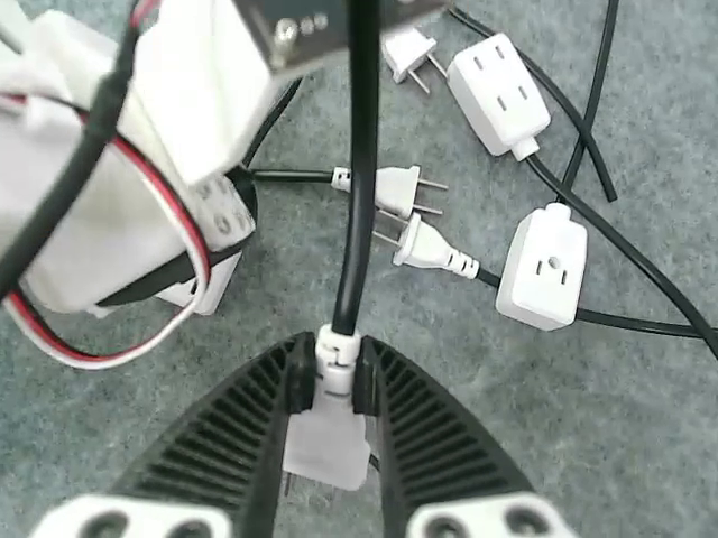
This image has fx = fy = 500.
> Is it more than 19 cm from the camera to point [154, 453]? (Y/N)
N
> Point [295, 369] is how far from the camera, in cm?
Looks like 11 cm.
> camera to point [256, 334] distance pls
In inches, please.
Point [256, 334] sits about 9 in away.
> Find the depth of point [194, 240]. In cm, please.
13 cm.
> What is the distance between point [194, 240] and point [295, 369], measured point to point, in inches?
~2 in
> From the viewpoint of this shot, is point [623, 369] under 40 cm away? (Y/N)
Y
